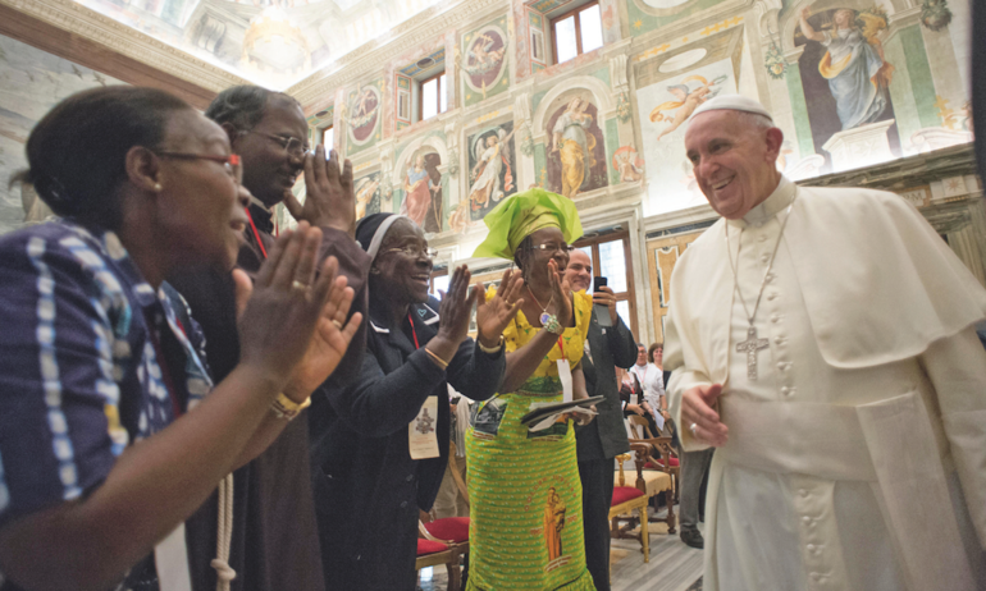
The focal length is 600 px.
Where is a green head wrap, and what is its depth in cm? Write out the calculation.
Pixel: (528, 221)
Edge pixels: (473, 253), (574, 205)
Size in the image = sqrt((574 - 473)^2 + (253 - 205)^2) = 112 px
Physical size: about 37.4 cm
Distance from the camera = focal length * physical size / size in the image = 600 * 37.4 / 112 = 200.4 cm
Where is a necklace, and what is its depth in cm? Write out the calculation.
Pixel: (752, 329)
Edge pixels: (747, 375), (795, 188)
Size in the image = sqrt((795 - 747)^2 + (375 - 188)^2) = 193 px
Physical size: about 41.9 cm
Distance from the camera = focal length * physical size / size in the image = 600 * 41.9 / 193 = 130.3 cm
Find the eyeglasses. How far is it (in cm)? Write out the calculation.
Pixel: (223, 160)
Edge pixels: (154, 152), (242, 169)
Size in the image = sqrt((242 - 154)^2 + (169 - 152)^2) = 90 px
Physical size: about 12.8 cm
Distance from the camera = focal length * physical size / size in the image = 600 * 12.8 / 90 = 85.3 cm
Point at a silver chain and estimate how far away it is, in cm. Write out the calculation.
Pixel: (768, 266)
Edge pixels: (747, 320), (795, 188)
Size in the image = sqrt((795 - 747)^2 + (320 - 188)^2) = 140 px
Physical size: about 33.3 cm
Distance from the camera = focal length * physical size / size in the image = 600 * 33.3 / 140 = 142.7 cm
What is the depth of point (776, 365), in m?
1.26
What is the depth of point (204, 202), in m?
0.80
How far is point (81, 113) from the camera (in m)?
0.77
